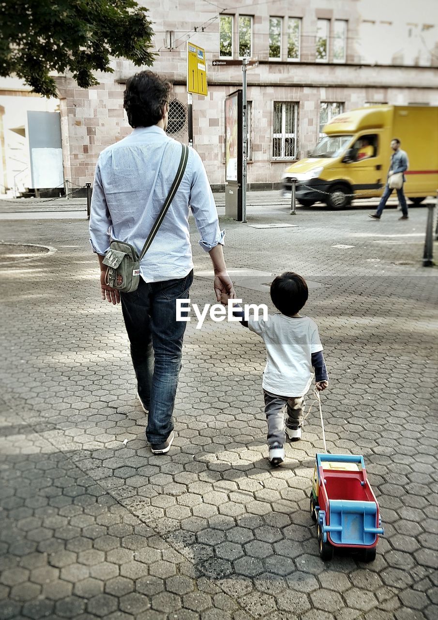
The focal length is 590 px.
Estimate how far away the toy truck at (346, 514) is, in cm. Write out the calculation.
Endpoints: (345, 455), (365, 562)
Actual size ≈ 32.7 cm
Apparent size = √((365 - 345)² + (562 - 455)²) = 109 px
Depth = focal length · actual size / apparent size = 590 · 32.7 / 109 = 177.0 cm
